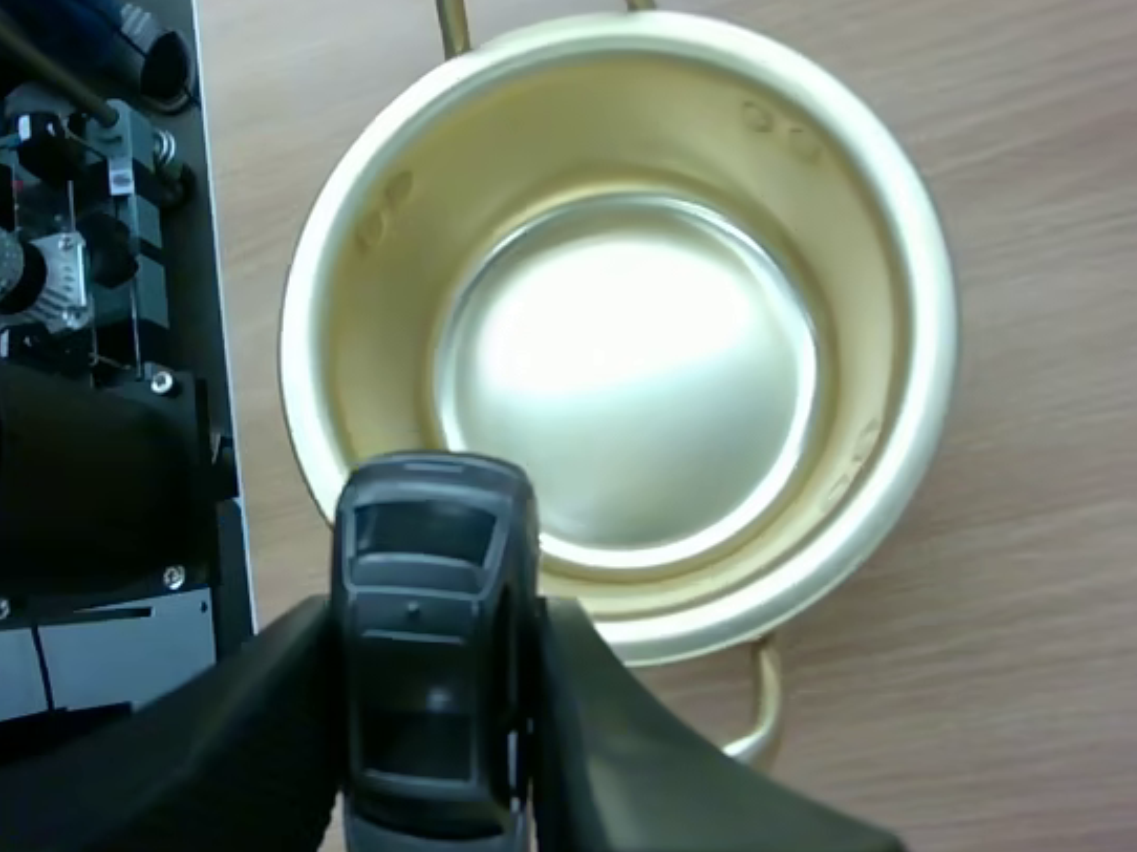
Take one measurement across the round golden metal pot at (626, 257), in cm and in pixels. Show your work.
Real size ≈ 17.7 cm
Opposite edges: (355, 144), (921, 473)
Size in the image = sqrt((921 - 355)^2 + (473 - 144)^2) = 655 px
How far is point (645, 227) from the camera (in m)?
0.27
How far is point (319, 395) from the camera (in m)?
0.23
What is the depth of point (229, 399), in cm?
31.0
